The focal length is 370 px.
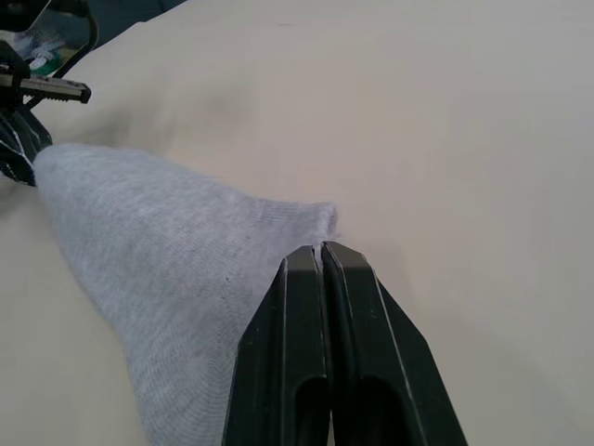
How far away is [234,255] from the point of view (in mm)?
118

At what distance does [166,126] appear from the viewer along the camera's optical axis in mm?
297

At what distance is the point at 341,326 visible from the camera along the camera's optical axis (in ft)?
0.212

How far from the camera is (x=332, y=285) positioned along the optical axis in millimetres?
74

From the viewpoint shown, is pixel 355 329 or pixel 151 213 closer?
pixel 355 329

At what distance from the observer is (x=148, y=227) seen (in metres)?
0.137

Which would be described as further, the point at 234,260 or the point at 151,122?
the point at 151,122

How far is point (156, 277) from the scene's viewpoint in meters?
0.124

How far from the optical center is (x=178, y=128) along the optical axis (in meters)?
0.287

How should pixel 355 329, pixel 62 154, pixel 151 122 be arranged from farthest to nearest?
pixel 151 122 > pixel 62 154 > pixel 355 329

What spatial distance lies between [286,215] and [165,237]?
0.045 meters

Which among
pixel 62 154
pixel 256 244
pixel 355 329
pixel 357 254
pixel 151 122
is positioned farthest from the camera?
pixel 151 122

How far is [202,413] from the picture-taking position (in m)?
0.088

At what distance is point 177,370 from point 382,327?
0.207ft

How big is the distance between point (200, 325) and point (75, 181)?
0.117 meters

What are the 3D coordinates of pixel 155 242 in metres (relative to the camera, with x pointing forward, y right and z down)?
(0.131, -0.051, 0.008)

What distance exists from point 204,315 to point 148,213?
0.192ft

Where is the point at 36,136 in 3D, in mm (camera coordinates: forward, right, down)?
(215, -156, -50)

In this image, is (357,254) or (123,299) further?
(123,299)

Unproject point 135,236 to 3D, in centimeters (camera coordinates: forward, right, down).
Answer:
(13.9, -6.2, 0.6)

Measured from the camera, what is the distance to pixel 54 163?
188 mm
